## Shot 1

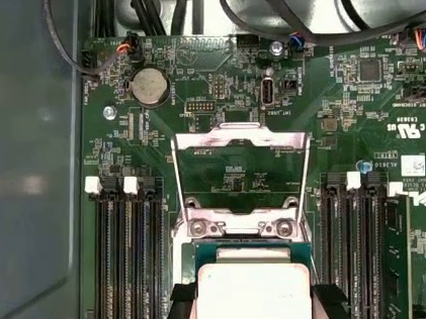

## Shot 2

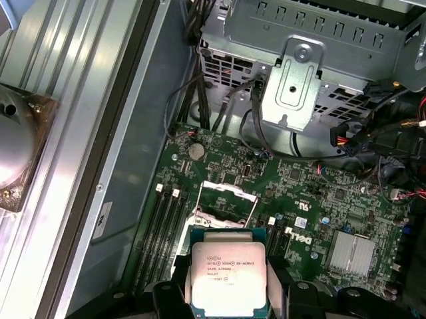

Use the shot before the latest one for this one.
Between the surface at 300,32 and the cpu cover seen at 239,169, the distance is 7.9 centimeters.
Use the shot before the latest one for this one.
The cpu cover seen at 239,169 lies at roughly 22.3 centimeters from the camera.
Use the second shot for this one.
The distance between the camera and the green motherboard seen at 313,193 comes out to 31.7 centimeters.
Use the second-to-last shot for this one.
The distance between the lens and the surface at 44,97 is 19.3 centimeters.
